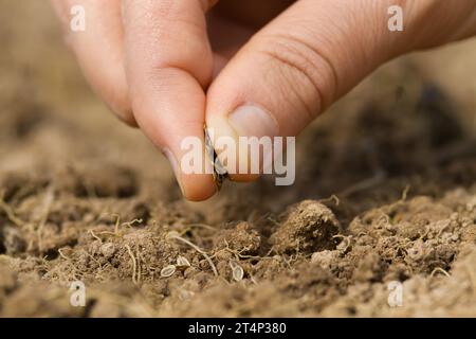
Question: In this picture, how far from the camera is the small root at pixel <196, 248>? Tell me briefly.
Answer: Estimated at 20.8 cm.

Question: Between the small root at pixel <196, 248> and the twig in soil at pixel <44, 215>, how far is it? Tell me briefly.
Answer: That's roughly 4.8 cm.

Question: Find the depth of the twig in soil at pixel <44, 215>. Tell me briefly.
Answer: The twig in soil at pixel <44, 215> sits about 23.6 cm away.

